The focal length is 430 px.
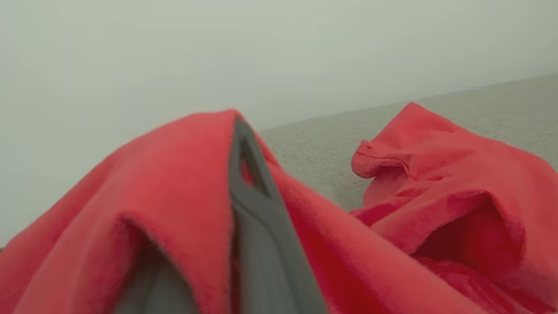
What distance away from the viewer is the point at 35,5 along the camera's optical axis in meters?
0.669

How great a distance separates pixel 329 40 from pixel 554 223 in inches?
24.15

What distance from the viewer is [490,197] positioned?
0.784 feet

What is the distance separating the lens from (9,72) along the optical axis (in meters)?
0.708

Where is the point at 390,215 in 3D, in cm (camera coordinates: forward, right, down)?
(26.9, 6.4, 3.5)

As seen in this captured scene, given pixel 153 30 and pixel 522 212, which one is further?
pixel 153 30

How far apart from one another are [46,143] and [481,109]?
732 mm

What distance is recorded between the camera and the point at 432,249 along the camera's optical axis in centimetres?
26.7

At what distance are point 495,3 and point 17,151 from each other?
3.054 feet

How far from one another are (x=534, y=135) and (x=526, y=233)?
30.0 cm

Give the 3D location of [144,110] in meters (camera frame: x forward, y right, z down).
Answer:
(0.797, -0.258, -0.089)

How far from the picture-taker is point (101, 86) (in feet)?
2.482

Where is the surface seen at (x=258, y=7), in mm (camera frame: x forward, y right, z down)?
(750, -37, -260)

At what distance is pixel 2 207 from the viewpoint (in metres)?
0.828

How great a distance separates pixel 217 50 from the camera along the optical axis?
2.529 ft

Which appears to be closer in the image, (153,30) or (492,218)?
(492,218)

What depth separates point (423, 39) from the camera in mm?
836

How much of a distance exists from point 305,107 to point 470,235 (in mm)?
625

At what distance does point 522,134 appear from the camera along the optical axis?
49.0 cm

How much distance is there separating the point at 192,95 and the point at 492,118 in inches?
19.34
